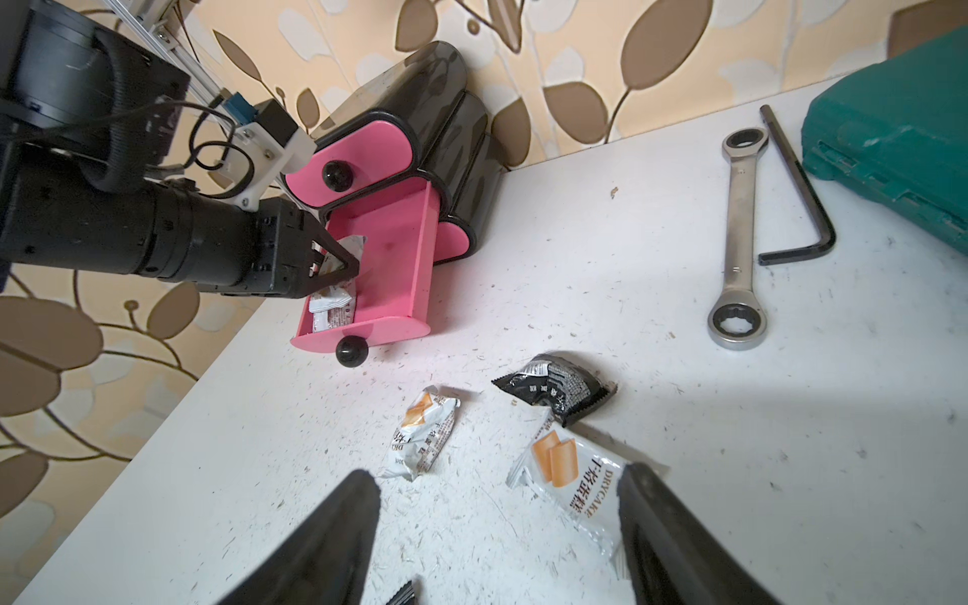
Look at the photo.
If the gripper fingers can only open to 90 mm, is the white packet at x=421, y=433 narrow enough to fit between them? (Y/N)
Y
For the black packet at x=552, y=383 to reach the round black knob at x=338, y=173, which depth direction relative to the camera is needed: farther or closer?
farther
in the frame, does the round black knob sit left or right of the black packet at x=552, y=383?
left
